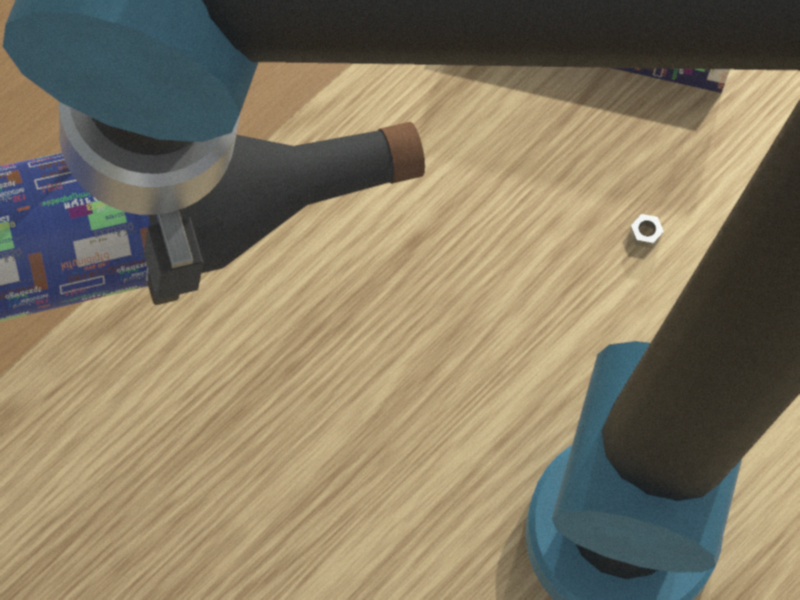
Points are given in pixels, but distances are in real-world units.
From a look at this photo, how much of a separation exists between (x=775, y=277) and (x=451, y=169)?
0.632 metres

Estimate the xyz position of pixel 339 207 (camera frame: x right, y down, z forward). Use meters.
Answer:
(-0.042, -0.064, 1.426)

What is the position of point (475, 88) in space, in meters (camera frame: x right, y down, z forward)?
(0.054, -0.150, 1.459)

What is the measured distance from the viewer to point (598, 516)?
1131 mm

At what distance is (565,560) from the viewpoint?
1303 mm

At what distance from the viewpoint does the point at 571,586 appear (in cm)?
129.7

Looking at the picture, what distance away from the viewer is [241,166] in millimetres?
1038

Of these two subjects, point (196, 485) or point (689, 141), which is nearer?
point (196, 485)

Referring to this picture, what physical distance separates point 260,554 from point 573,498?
0.277 m

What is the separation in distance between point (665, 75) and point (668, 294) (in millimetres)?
163

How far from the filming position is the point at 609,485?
1.128 metres

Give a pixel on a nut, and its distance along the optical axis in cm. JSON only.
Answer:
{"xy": [650, 223], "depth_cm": 141.8}

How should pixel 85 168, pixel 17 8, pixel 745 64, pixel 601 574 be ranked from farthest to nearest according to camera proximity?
1. pixel 601 574
2. pixel 85 168
3. pixel 17 8
4. pixel 745 64

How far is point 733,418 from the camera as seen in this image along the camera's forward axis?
0.974 meters

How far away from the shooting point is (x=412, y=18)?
0.708m

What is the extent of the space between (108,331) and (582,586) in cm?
36.3

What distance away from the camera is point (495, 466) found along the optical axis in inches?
53.57

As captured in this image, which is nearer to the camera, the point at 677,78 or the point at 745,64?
the point at 745,64
